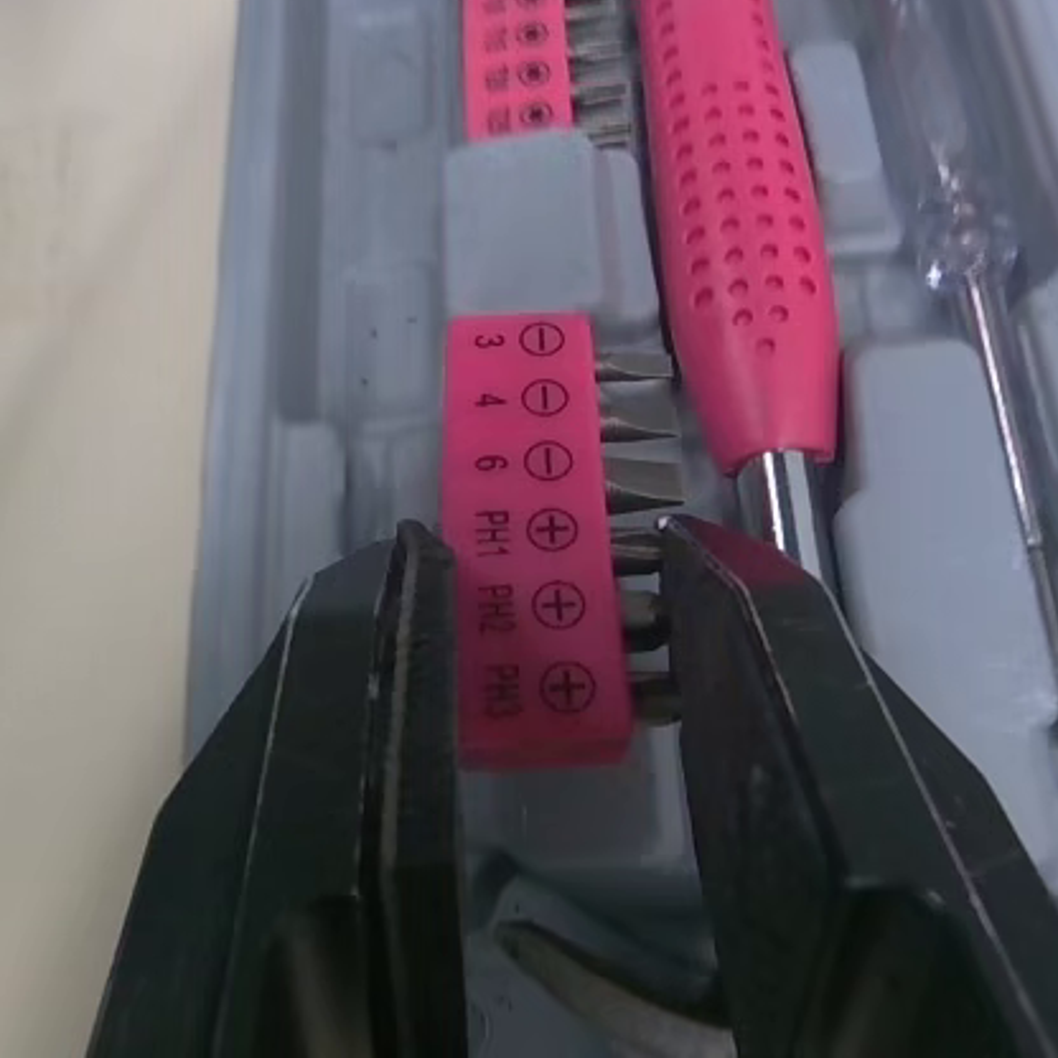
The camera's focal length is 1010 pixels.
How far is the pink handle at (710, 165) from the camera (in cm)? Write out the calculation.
Real span ≈ 2.2 cm
Endpoints: (650, 174), (808, 151)
Apparent span = sqrt((808 - 650)^2 + (174 - 151)^2) = 160 px
Depth = focal length * real span / apparent span = 1010 * 2.2 / 160 = 13.9 cm
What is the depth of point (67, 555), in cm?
15.2
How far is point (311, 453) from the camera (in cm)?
13.4
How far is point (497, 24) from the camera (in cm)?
15.2
